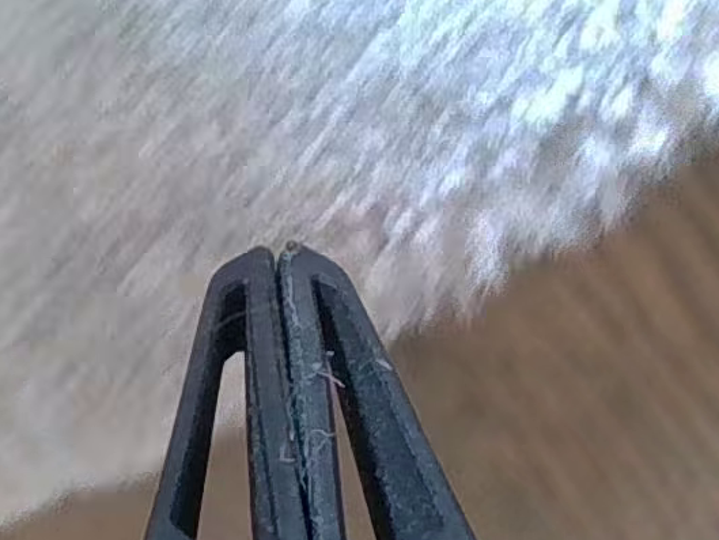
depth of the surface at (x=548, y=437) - 18 cm
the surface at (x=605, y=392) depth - 17 cm
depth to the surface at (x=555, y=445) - 18 cm
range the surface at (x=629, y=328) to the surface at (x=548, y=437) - 3 cm
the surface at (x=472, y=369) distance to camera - 18 cm
